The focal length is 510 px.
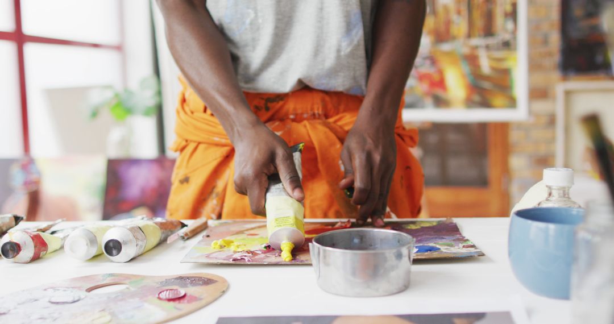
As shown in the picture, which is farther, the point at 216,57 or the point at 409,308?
the point at 216,57

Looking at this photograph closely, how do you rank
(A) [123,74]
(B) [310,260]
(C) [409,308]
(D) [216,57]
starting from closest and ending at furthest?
(C) [409,308] → (B) [310,260] → (D) [216,57] → (A) [123,74]

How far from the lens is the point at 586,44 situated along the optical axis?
2.95 m

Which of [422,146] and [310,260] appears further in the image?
[422,146]

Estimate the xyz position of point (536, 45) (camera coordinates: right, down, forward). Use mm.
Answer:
(1342, -682, 2975)

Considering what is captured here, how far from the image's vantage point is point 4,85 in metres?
2.32

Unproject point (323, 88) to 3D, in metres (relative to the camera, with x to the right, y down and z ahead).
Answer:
(0.03, -0.14, 0.96)

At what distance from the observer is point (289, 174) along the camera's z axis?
2.35ft

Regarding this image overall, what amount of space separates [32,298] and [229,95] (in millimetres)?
449

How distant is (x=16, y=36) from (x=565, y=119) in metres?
2.97

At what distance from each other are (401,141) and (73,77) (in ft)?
7.95

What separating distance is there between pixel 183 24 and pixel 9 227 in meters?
0.45

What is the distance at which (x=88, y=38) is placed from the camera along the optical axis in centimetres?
298

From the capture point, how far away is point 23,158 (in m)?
1.97

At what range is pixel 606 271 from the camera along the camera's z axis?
0.36m

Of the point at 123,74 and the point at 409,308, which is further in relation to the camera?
the point at 123,74

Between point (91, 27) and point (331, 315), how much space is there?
3.00 meters

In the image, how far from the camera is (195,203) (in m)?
0.98

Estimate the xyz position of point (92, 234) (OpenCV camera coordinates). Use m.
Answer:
(-0.28, 0.10, 0.67)

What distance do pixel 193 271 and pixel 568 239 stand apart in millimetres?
408

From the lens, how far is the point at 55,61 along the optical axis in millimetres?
2719

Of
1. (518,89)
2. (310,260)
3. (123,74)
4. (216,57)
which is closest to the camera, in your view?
(310,260)

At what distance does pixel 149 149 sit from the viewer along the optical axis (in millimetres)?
3381
